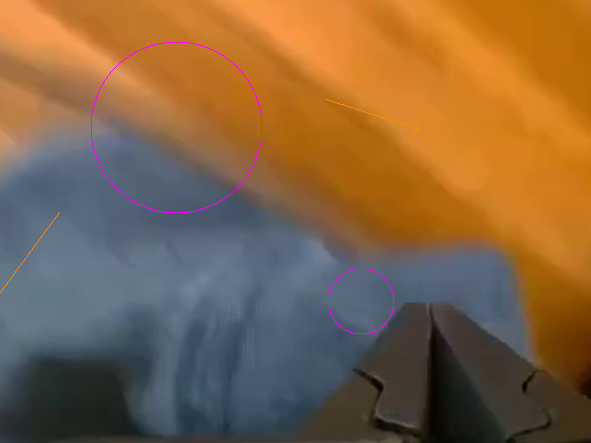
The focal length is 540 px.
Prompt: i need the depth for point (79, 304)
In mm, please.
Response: roughly 251 mm

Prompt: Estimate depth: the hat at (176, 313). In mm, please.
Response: roughly 245 mm

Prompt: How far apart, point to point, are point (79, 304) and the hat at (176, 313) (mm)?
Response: roughly 42 mm

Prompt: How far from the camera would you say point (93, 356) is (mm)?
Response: roughly 254 mm

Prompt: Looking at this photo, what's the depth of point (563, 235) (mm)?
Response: roughly 226 mm

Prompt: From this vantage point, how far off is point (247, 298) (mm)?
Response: roughly 241 mm

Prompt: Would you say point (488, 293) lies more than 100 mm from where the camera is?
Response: yep

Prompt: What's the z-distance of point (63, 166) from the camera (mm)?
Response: roughly 245 mm

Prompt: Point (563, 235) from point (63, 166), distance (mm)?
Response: roughly 219 mm

